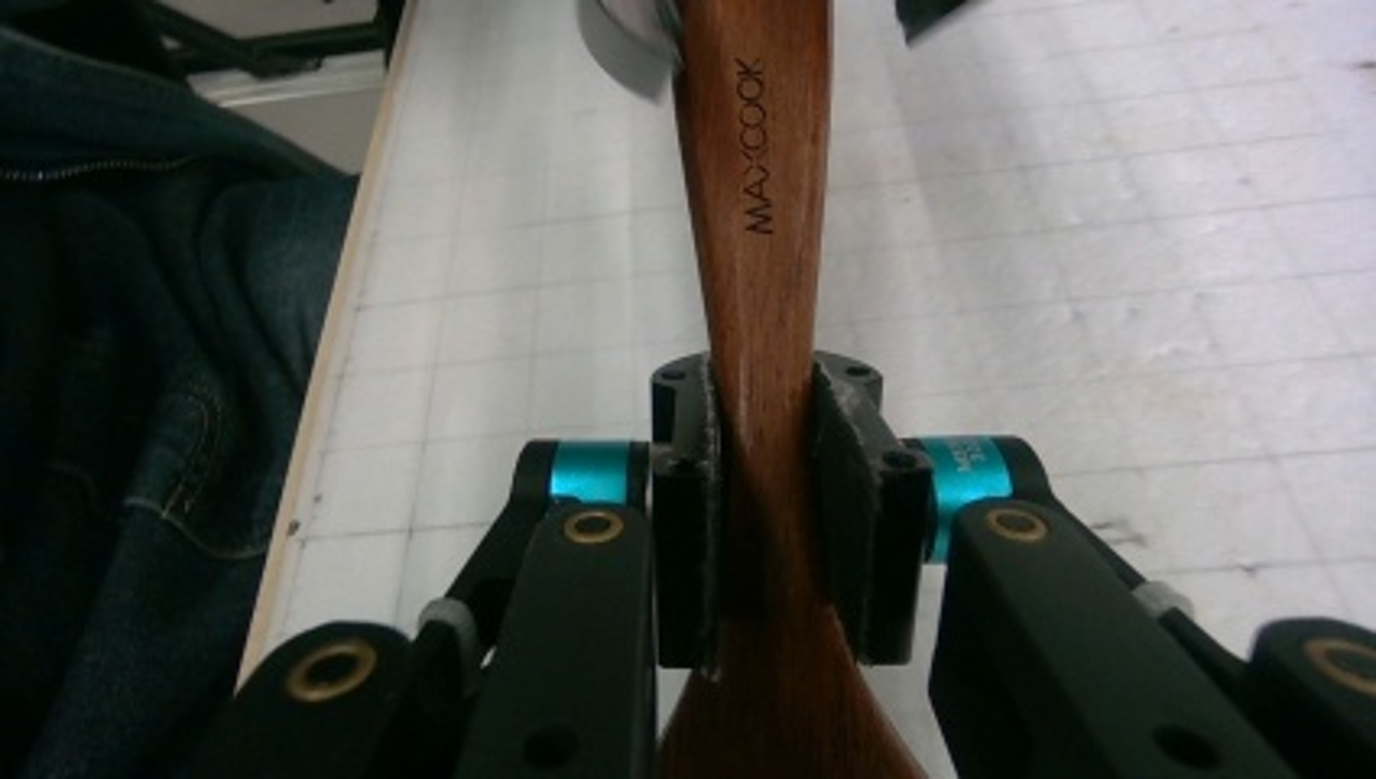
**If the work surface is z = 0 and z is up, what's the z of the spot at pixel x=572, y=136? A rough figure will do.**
0 cm

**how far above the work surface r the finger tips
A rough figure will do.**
3 cm

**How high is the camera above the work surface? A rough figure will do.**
13 cm

